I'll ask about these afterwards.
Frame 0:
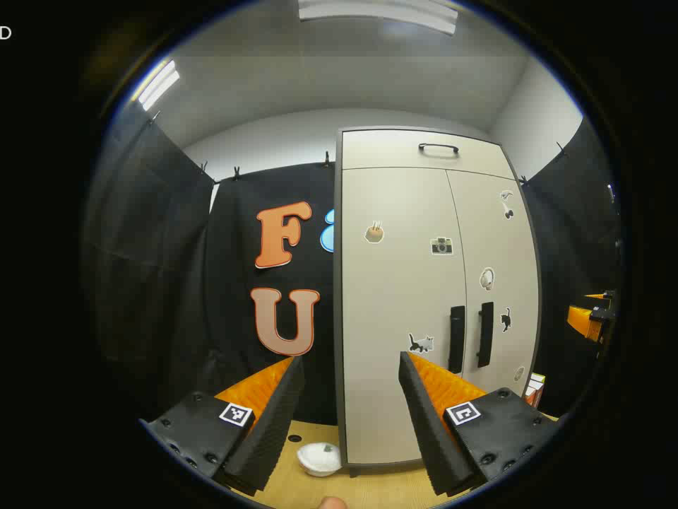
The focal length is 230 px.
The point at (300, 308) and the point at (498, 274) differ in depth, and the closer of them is the point at (498, 274).
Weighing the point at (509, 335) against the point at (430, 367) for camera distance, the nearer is the point at (430, 367).
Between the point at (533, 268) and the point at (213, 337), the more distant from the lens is the point at (213, 337).
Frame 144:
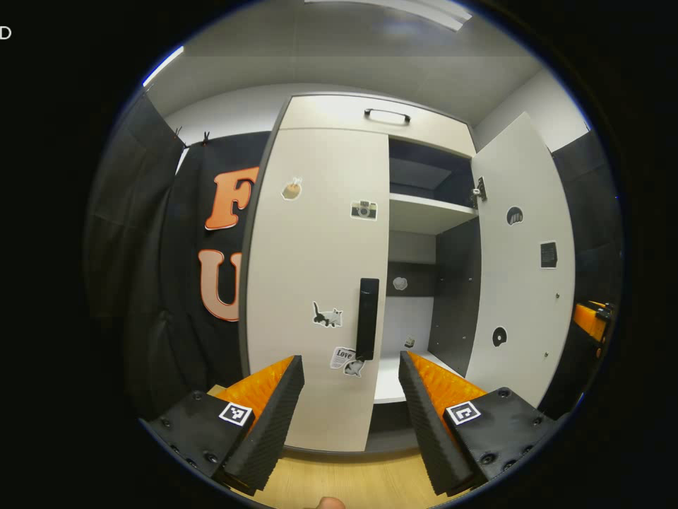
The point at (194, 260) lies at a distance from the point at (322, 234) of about 0.896 metres.
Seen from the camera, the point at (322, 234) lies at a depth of 0.389 metres.
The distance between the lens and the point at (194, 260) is 0.957 metres.
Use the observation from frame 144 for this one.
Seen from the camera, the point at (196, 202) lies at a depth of 0.982 metres.
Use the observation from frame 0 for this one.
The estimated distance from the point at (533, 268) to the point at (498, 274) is 0.137 metres.
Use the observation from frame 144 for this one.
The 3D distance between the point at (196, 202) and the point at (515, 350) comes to 1.367 metres.
